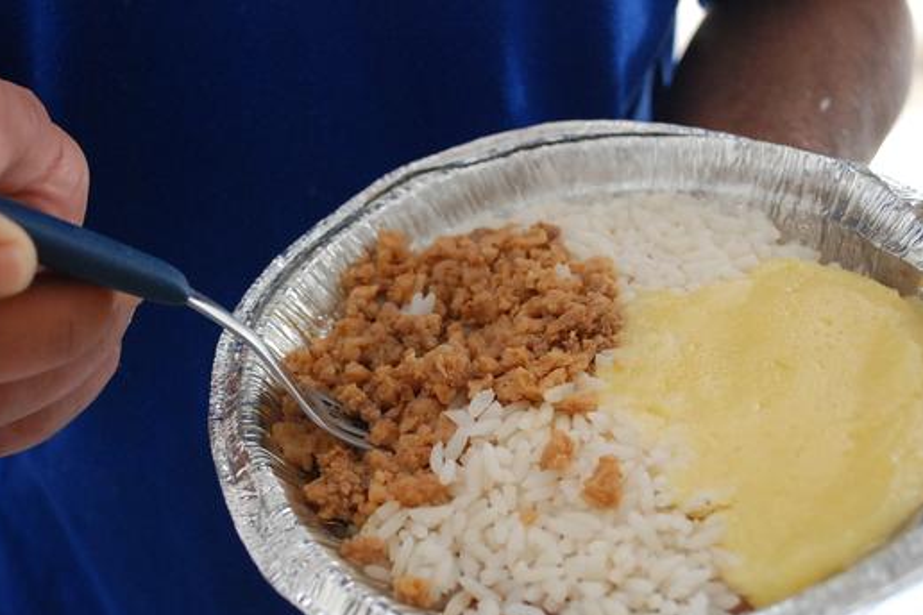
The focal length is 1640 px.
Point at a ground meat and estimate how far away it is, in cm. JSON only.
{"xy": [444, 353], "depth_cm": 41.0}
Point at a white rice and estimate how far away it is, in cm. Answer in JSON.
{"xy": [569, 535], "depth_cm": 38.2}
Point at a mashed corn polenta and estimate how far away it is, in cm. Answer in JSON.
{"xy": [798, 410], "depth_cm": 38.7}
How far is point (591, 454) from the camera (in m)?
0.390
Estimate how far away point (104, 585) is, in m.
0.527
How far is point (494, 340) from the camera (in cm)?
41.9
